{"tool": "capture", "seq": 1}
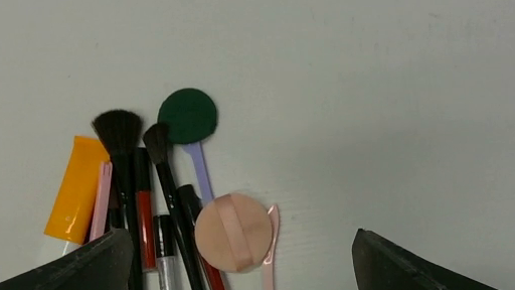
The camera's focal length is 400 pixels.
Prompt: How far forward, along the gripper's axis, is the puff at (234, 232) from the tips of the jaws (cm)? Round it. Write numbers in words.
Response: Eight centimetres.

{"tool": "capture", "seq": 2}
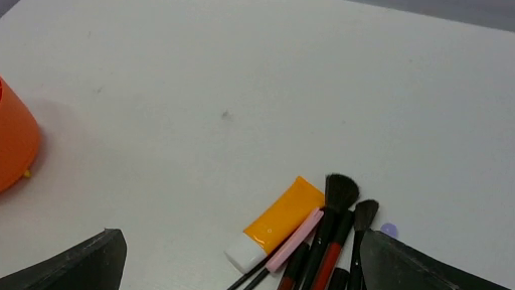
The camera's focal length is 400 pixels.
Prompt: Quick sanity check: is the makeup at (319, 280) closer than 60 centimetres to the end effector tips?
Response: Yes.

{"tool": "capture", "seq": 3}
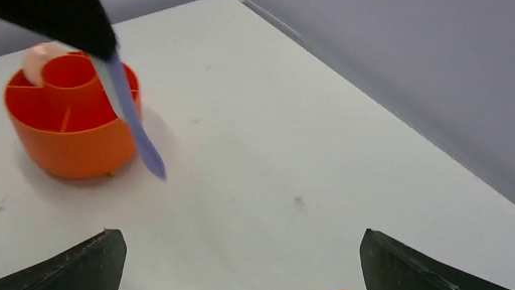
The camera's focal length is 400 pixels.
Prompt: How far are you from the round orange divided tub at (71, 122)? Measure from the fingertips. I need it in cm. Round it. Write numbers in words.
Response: Thirty-six centimetres.

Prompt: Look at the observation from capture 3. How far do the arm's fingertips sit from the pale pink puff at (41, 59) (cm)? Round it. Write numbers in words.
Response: Forty-two centimetres.

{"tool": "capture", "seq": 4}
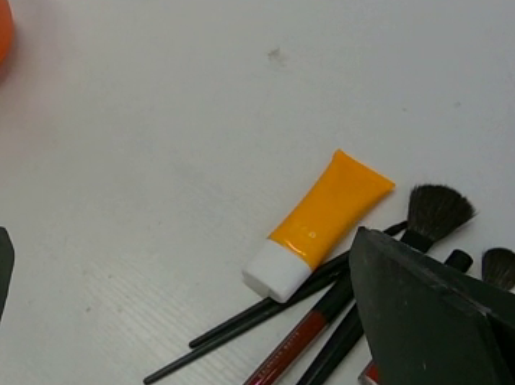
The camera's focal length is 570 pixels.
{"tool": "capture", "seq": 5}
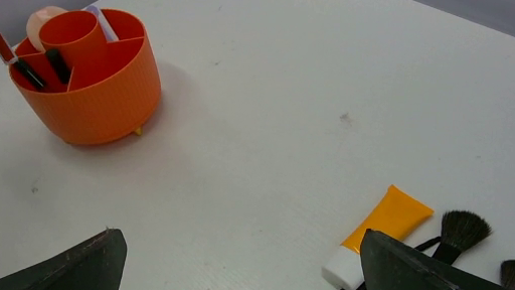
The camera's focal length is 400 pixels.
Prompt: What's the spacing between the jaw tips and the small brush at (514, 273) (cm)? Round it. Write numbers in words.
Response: Twenty-nine centimetres.

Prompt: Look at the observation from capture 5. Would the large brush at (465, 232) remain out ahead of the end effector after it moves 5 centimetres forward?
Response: Yes.

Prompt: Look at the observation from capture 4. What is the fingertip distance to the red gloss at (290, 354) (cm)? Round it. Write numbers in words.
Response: Twenty-one centimetres.

